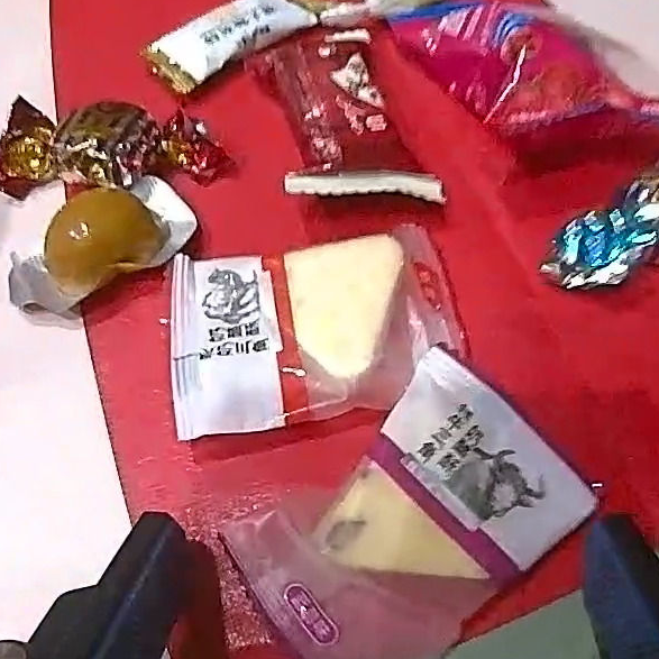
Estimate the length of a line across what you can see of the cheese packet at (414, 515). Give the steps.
True span ≈ 5.9 cm
Opposite edges: (281, 638), (521, 418)
Span in pixels = sqrt((521 - 281)^2 + (638 - 418)^2) = 326 px
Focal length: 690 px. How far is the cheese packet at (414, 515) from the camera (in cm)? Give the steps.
Distance from the camera = focal length * true span / span in pixels = 690 * 5.9 / 326 = 12.5 cm
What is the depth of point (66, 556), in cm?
12.3
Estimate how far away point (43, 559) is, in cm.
12.2
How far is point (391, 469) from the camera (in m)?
0.119
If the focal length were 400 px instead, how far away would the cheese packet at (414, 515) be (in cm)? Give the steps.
Distance from the camera = focal length * true span / span in pixels = 400 * 5.9 / 326 = 7.2 cm
